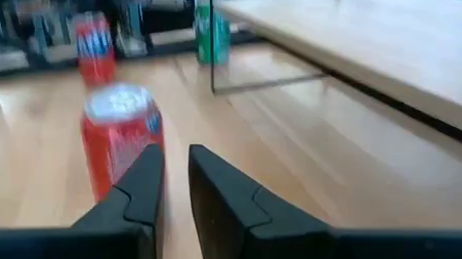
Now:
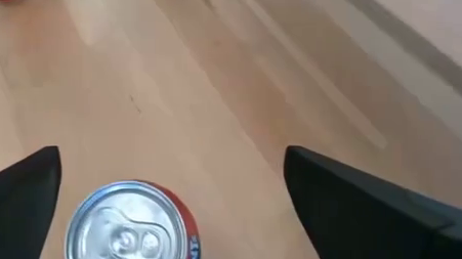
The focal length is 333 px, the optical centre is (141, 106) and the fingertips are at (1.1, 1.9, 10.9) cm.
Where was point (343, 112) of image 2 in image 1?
[316, 162]
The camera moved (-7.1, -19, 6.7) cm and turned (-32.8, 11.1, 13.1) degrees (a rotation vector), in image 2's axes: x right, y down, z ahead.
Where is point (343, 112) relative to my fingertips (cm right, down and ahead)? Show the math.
In image 1: (316, 162)
Lens distortion: small
Without the rotation = (316, 162) rotated by (32.8, -11.1, -13.1) degrees = (238, -69)
Shift in y = -69 - 112 = -181 px
Pixels from centre = -69 - 106 = -175 px
Depth = (focal length × move down - pixels from centre × move ahead) / shift = (333 × (-19) - (-175) × 6.7) / (-181) = (-6327 - (-1172.5)) / (-181) = -5154.5 / (-181) = 28.5 cm
Right of the camera ≈ 17.5 cm
Down from the camera ≈ 0.5 cm
From the fingertips = (right, down, depth) - fingertips = (17.5, 0.5, 28.5) - (1.1, 1.9, 10.9) = (16.4, -1.4, 17.6) cm
Would the fingertips close on that exact spot? no
